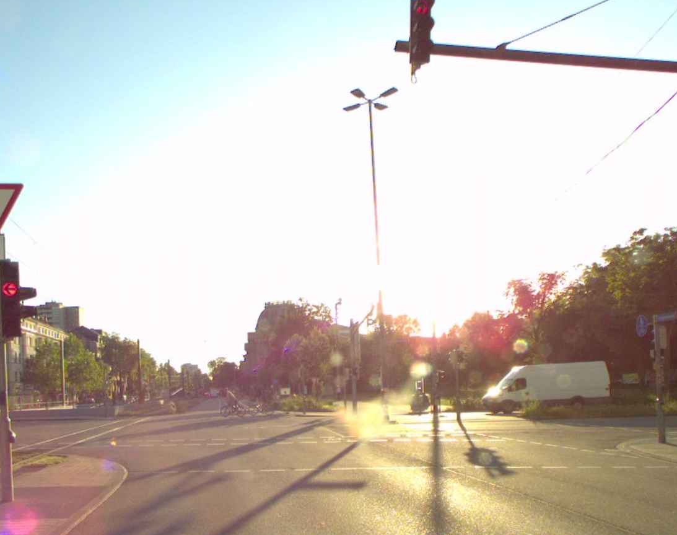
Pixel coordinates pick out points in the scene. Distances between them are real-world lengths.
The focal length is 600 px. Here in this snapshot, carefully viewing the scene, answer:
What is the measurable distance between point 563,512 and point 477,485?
2.09 metres

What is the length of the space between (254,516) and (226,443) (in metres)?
11.0

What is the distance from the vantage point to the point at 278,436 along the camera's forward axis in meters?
19.8

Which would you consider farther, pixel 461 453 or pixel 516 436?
pixel 516 436

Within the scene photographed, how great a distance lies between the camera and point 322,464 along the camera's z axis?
12243 mm

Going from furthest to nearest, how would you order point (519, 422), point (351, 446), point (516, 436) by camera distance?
point (519, 422) > point (516, 436) > point (351, 446)

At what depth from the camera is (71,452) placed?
14.8 meters

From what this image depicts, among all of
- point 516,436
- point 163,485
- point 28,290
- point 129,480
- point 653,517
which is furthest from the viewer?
point 516,436

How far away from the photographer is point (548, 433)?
20906 millimetres

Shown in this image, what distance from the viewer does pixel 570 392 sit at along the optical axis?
36732 mm

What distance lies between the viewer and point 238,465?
11903 mm

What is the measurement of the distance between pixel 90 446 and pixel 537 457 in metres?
12.2

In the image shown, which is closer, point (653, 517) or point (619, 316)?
point (653, 517)

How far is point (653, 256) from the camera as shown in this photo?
155 feet

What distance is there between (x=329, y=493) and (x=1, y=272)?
5735 mm

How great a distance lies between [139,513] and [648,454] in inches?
503

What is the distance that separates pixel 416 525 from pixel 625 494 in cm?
408

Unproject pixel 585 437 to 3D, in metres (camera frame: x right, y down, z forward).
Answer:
(7.34, 5.24, 19.60)

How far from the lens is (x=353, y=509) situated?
293 inches

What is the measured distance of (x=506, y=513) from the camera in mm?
7400

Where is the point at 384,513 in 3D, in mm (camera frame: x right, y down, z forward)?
(555, 2994, 7297)

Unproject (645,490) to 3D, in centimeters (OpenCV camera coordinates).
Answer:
(443, 331, 948)

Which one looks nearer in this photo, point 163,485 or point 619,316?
point 163,485
